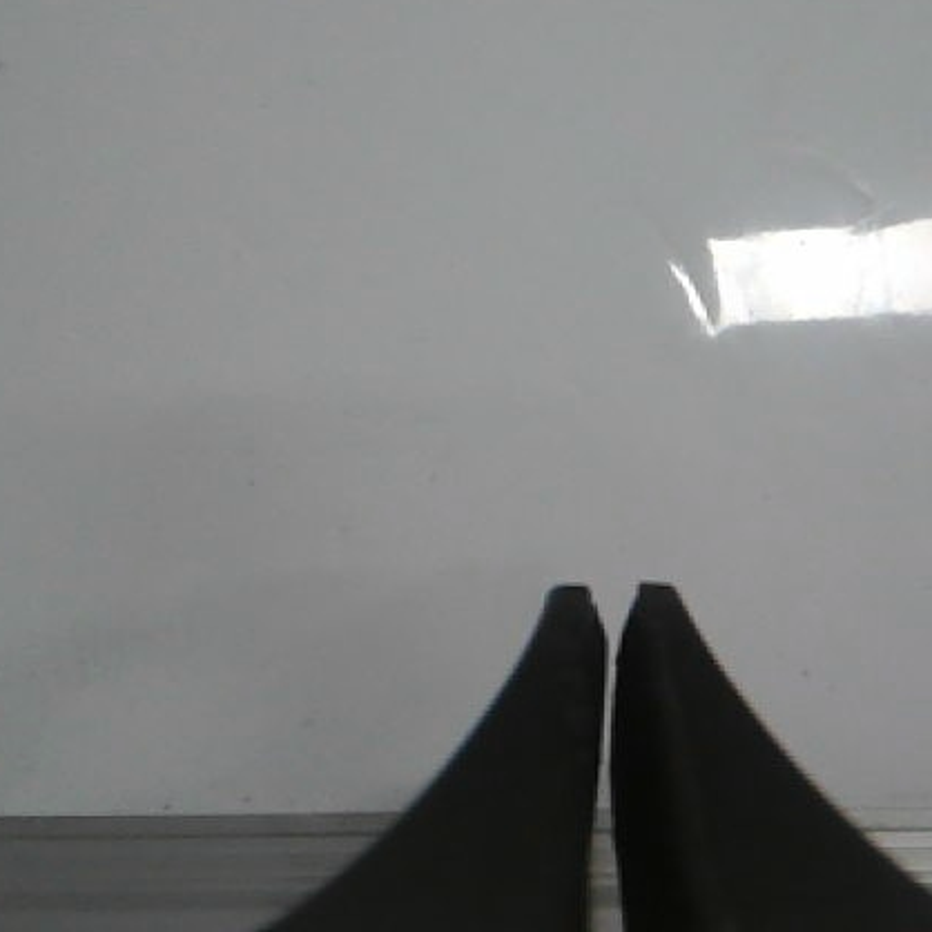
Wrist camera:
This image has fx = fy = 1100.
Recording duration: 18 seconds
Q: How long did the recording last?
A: The recording lasted 18 seconds.
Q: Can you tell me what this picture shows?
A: Two dark gripper fingers point up over a plain, glossy pale grey surface with a bright reflection on the right and a ridged strip along the bottom.
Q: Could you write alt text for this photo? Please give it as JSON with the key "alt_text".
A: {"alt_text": "Two black, tapered gripper fingers in front of a shiny light grey surface with a bright white reflection."}
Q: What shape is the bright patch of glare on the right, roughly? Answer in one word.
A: Rectangle
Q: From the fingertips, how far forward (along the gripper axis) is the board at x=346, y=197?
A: roughly 3.0 inches
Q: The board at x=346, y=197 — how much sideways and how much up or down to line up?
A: left by 1.6 inches, then up by 1.3 inches
